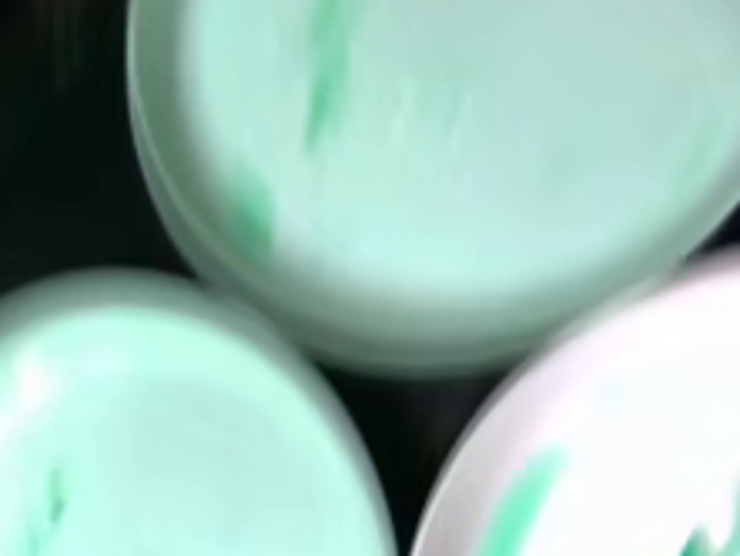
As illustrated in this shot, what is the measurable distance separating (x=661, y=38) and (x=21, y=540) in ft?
0.777

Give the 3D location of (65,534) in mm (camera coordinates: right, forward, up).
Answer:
(-97, 334, -82)

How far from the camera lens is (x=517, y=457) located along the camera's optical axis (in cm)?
28.5

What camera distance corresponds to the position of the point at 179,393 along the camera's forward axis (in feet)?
1.082

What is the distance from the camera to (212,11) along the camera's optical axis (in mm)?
336

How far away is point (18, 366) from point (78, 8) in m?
0.127

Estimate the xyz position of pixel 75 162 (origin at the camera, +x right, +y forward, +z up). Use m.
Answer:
(-0.101, 0.366, 0.040)

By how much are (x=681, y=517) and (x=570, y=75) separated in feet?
0.374

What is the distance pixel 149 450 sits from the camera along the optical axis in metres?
0.330

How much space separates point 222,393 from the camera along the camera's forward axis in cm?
32.4

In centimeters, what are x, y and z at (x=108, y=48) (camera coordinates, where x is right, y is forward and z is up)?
(-8.9, 36.8, 7.9)

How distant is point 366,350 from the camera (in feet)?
1.024

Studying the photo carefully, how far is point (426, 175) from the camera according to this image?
31.2 cm

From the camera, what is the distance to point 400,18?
0.318m

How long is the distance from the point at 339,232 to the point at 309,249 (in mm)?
10

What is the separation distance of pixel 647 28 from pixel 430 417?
0.112 metres

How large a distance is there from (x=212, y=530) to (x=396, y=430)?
0.064 metres

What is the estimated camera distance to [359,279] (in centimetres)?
31.6
